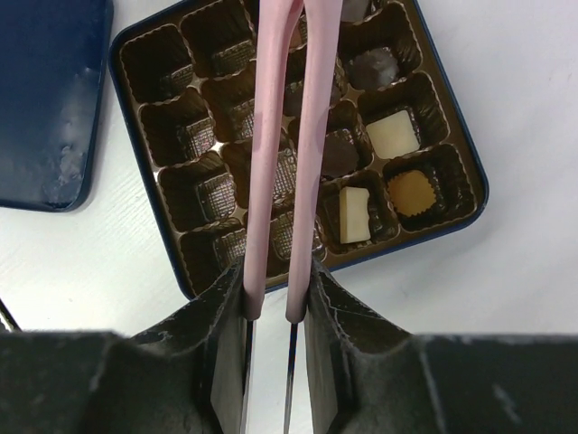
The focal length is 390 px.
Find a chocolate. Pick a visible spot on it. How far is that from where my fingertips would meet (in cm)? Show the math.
Where the fingertips would meet: pixel (275, 262), depth: about 15.0 cm
Chocolate: pixel (373, 67), depth: about 24.4 cm
Ahead = object depth - fingertip depth = 24.4 - 15.0 = 9.4 cm
Right of the fingertips: about 6.0 cm
Down from the fingertips: about -11.1 cm
Straight-line distance = sqrt(ahead^2 + right^2 + down^2) = sqrt(9.4^2 + 6.0^2 + (-11.1)^2) = 15.7 cm
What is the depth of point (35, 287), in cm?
31.7
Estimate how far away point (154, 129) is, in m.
0.256
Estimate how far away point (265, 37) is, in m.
0.089
